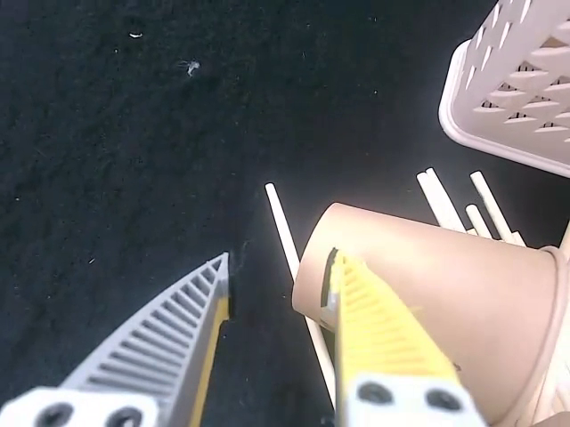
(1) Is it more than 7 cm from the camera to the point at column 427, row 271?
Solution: Yes.
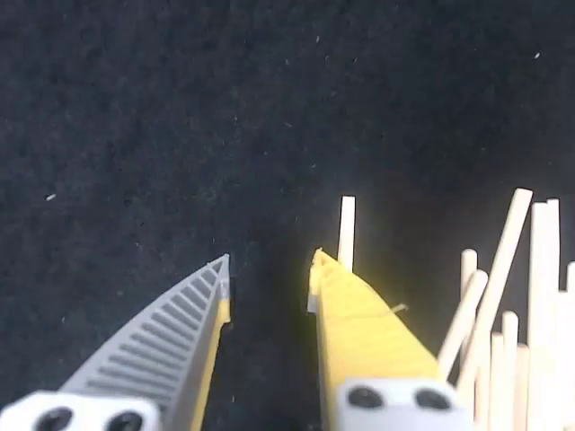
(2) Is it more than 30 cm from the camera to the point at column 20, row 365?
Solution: No.
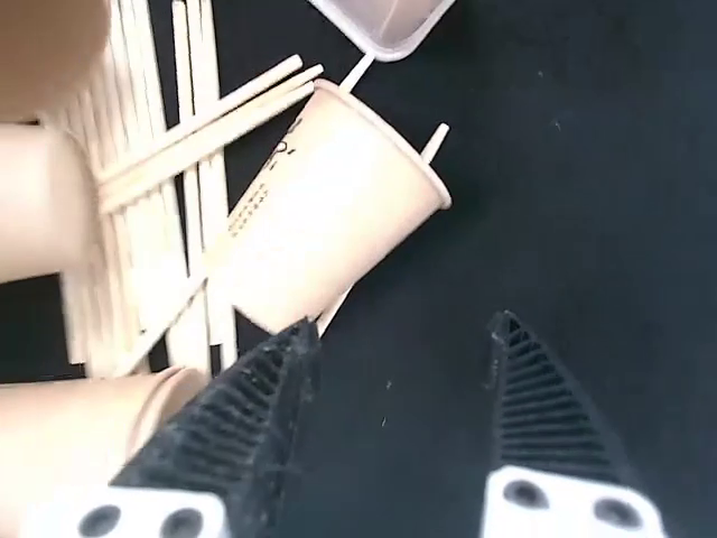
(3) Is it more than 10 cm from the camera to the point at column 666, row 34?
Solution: Yes.
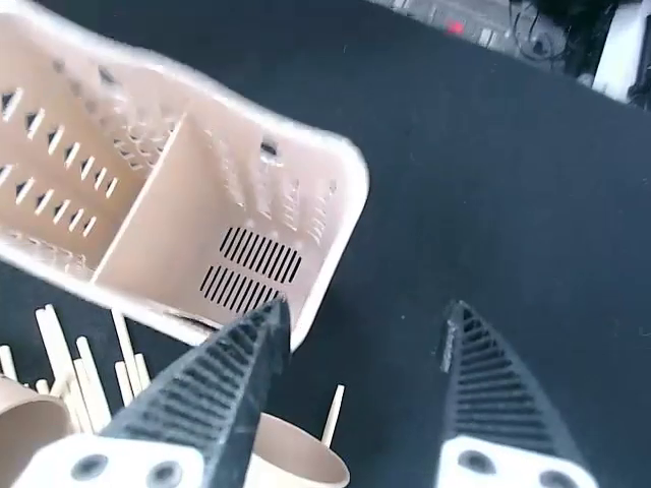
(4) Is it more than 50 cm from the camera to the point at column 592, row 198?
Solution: No.
